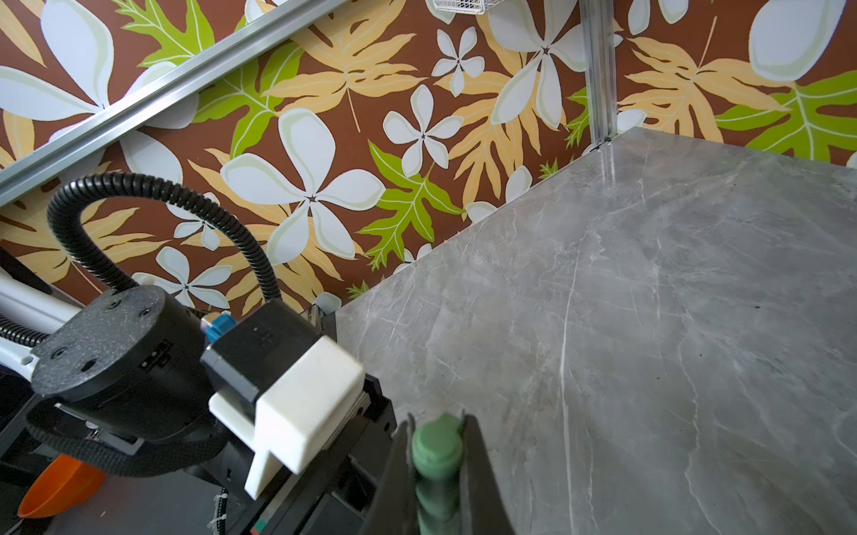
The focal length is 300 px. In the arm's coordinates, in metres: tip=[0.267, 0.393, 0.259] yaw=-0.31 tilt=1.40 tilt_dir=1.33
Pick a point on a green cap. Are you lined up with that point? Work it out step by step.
Green cap: pixel (435, 446)
Spot straight below the gripper: (424, 438)
Offset right in the image: about 0.009 m
Offset up in the image: about -0.009 m
Image right, in the arm's axes = (cos(yaw), sin(yaw)) = (cos(-0.31), sin(-0.31)) = (0.952, -0.305)
Image up, in the arm's axes = (-sin(yaw), cos(yaw)) = (0.305, 0.952)
Move = offset right * image right + offset up * image up = 0.009 * (0.952, -0.305) + (-0.009) * (0.305, 0.952) = (0.006, -0.011) m
New position = tip + move = (0.267, 0.393) + (0.006, -0.011) = (0.273, 0.382) m
Length of the move = sqrt(0.006^2 + (-0.011)^2) = 0.013 m
Lined up (within 0.02 m)? 0.013 < 0.02, so yes
